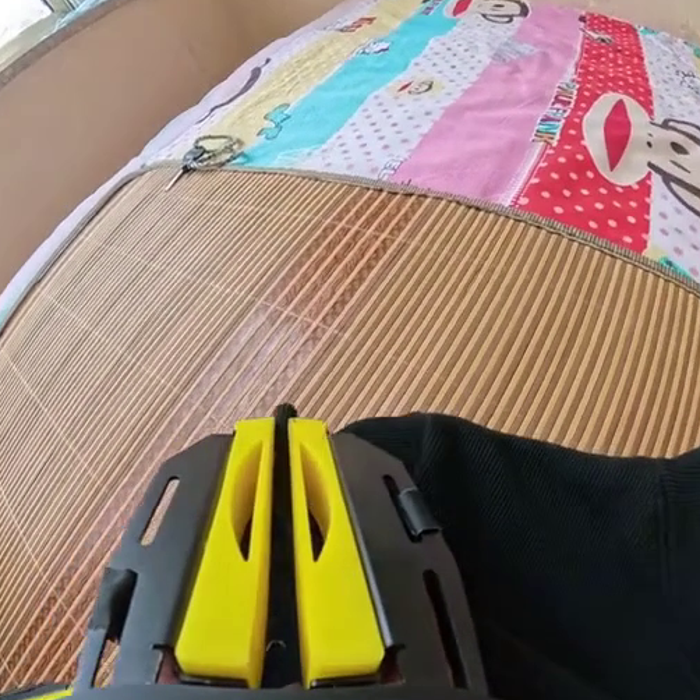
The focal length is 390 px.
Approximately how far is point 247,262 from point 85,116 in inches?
37.17

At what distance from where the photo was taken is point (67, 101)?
764mm

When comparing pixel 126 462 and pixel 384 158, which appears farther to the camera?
pixel 384 158

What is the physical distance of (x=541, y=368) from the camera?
24.4 centimetres

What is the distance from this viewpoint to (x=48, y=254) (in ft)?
1.61

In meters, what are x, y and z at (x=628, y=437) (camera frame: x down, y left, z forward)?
(0.043, -0.172, 0.207)

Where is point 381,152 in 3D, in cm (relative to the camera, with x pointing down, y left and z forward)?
(-21.9, -4.0, 42.0)

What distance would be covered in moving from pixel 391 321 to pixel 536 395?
0.11m

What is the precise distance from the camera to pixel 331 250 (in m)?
0.34

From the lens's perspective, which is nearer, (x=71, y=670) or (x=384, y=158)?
(x=71, y=670)

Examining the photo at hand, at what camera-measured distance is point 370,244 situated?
0.33m

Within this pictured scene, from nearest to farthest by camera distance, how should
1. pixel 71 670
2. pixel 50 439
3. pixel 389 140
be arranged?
1. pixel 71 670
2. pixel 50 439
3. pixel 389 140

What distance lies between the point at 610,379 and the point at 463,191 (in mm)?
211

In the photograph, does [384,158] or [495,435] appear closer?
[495,435]

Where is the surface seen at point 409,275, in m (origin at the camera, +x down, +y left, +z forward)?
(-0.058, -0.046, 0.307)

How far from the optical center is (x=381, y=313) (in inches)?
11.53

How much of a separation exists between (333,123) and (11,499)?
0.58 meters

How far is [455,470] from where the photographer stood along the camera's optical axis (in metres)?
0.20

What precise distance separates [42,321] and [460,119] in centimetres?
57.5

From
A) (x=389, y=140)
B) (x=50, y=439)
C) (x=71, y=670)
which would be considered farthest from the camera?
(x=389, y=140)

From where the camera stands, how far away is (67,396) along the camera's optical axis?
326 millimetres

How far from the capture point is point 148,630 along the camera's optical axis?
0.159ft

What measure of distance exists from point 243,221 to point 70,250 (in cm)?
31.1
